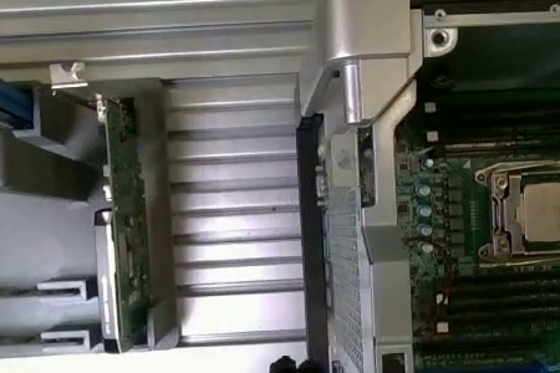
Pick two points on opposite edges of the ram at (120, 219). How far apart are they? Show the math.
True size ≈ 15.2 cm
Edges: (114, 101), (128, 345)
Size in pixels = √((128 − 114)² + (345 − 101)²) = 244 px
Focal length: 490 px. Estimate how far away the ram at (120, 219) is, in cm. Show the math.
Depth = focal length × true size ÷ size in pixels = 490 × 15.2 ÷ 244 = 30.5 cm
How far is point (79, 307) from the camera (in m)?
0.361
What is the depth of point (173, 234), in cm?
37.5
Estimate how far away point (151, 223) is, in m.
0.358
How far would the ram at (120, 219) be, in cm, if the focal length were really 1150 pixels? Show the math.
Depth = focal length × true size ÷ size in pixels = 1150 × 15.2 ÷ 244 = 71.6 cm
